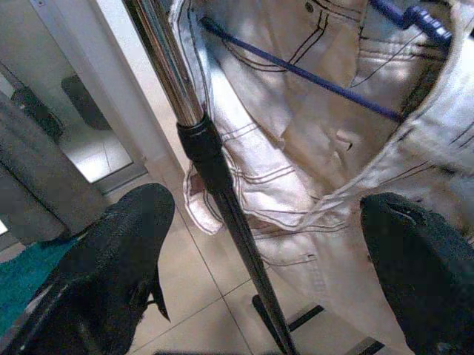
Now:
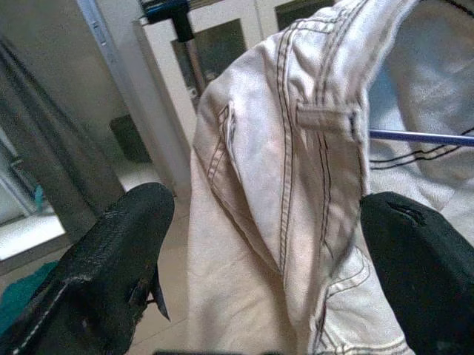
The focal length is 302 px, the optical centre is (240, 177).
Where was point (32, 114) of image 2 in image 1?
out of view
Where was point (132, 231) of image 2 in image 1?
on the gripper
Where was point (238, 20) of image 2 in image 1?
out of view
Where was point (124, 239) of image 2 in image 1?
on the gripper
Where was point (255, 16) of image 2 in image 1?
out of view
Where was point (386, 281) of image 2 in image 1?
on the gripper
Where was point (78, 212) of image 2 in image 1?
[25, 208]
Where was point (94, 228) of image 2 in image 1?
on the gripper
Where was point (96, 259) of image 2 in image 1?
on the gripper
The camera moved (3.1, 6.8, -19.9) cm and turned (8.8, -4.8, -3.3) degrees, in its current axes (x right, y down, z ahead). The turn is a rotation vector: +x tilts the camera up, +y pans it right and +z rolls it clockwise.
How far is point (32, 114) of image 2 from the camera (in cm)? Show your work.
Same point in image 1: out of view, so can't triangulate
Depth by eye ≈ 96.4 cm
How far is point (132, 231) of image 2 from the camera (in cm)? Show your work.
Same point in image 1: it moves with the camera, so can't triangulate
Depth by eye ≈ 7.1 cm
